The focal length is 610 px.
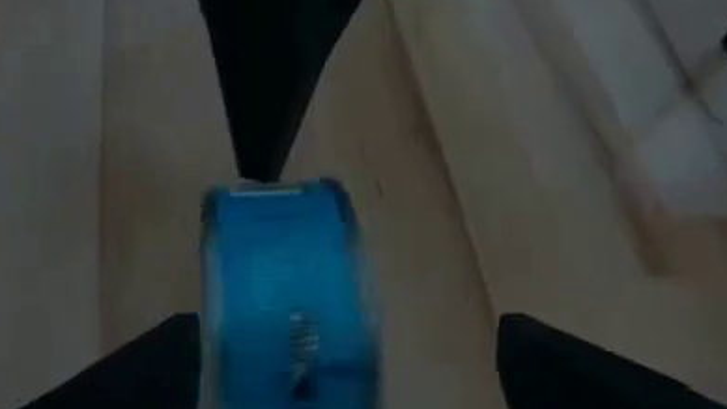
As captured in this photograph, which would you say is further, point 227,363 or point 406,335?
point 406,335

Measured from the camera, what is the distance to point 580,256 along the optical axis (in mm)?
248

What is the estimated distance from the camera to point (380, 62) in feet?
0.932

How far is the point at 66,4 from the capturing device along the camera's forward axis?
263mm

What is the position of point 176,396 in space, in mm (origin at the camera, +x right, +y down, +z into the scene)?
(-27, 28, 85)

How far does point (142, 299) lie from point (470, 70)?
184 millimetres

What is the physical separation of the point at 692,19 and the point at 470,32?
0.441 ft

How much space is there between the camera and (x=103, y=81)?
0.244m

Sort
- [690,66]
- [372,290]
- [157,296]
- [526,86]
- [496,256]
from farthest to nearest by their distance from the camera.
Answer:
[690,66] > [526,86] > [496,256] > [372,290] > [157,296]

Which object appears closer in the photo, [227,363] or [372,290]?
[227,363]

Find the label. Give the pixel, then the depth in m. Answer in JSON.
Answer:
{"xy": [281, 355], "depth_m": 0.116}

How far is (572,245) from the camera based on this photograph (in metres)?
0.250

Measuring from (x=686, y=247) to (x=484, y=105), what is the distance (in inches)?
3.99

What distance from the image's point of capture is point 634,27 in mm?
339

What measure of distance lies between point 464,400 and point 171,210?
12.3cm

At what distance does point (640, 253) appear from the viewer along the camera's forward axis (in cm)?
25.6

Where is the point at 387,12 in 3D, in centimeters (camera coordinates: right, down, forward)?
(1.1, -9.4, 30.5)

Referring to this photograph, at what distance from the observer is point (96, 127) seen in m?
0.230
